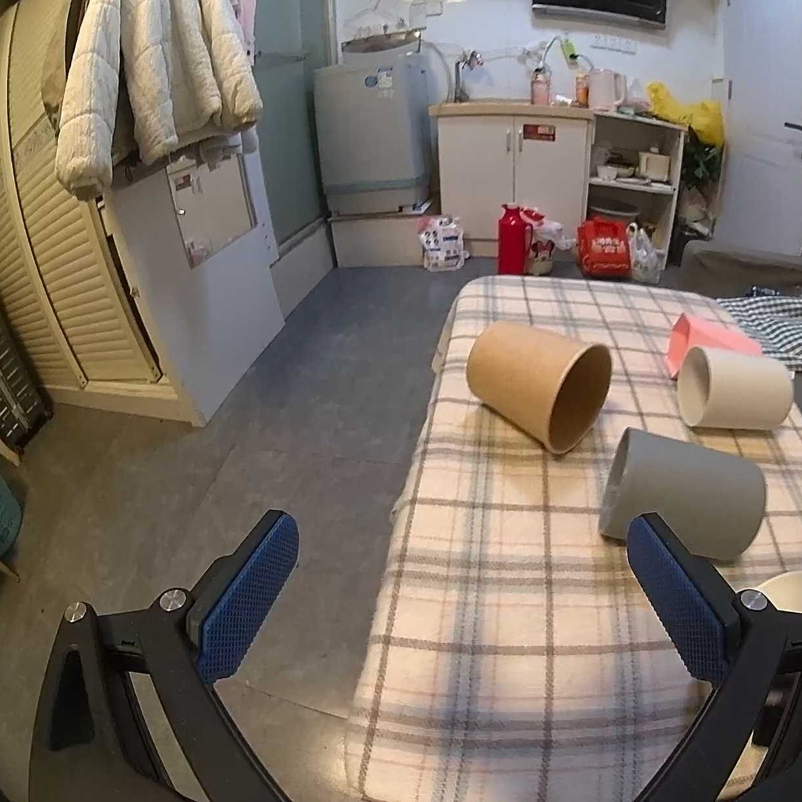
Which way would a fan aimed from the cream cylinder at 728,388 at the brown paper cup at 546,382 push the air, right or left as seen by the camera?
left
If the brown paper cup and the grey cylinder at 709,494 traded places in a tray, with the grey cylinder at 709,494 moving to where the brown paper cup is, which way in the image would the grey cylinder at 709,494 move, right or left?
left
